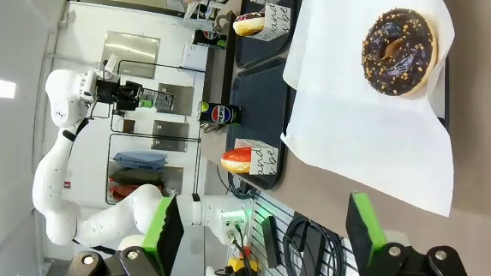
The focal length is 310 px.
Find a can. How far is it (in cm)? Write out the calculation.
Position in the image: (218, 113)
Endpoints: (198, 111), (241, 116)
Apparent span = sqrt((241 - 198)^2 + (116 - 111)^2) = 43 px
Actual span ≈ 10.9 cm
Depth = focal length * actual span / apparent span = 310 * 10.9 / 43 = 78.6 cm
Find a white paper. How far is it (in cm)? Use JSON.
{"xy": [386, 142], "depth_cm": 32.4}
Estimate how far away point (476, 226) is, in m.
0.217
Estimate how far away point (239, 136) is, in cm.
79.2
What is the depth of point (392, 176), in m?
0.306
